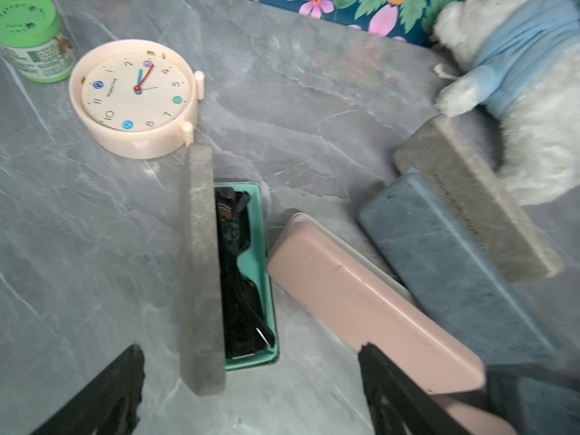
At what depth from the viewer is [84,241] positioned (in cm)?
20.3

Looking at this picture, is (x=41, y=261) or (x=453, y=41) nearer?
(x=41, y=261)

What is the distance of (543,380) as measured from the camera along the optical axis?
0.260 m

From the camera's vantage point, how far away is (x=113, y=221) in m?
0.215

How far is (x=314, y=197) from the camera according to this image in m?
0.287

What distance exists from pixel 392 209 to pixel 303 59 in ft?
0.843

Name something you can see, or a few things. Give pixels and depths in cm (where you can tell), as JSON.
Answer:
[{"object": "table", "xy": [33, 226], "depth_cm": 19.4}, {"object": "clock", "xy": [137, 98], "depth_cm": 23.6}, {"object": "open glasses case", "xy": [246, 278]}]

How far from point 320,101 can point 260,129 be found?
3.94 inches

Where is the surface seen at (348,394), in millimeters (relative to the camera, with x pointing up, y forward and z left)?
(-148, 224, -50)

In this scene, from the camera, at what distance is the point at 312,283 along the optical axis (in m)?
0.201

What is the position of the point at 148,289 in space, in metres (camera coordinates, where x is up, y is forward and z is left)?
(-0.061, 0.205, 0.130)

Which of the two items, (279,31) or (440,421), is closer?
(440,421)

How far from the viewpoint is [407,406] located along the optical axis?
0.251 ft

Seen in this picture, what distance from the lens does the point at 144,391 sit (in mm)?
181

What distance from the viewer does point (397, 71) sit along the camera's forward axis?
1.339 feet

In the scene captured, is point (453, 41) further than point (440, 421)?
Yes

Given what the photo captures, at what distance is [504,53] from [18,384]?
0.611 metres

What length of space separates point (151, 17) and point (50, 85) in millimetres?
163
